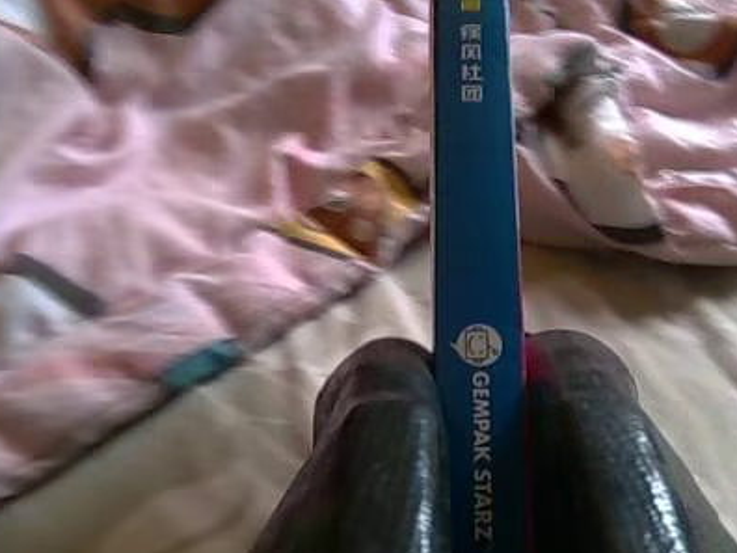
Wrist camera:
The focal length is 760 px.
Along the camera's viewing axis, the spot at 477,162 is 4 inches out.
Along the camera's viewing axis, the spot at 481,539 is 3 inches out.
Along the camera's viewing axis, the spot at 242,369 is 11 inches out.
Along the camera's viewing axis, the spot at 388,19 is 17 inches out.
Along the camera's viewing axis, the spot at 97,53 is 16 inches out.
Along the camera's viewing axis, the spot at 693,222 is 13 inches out.
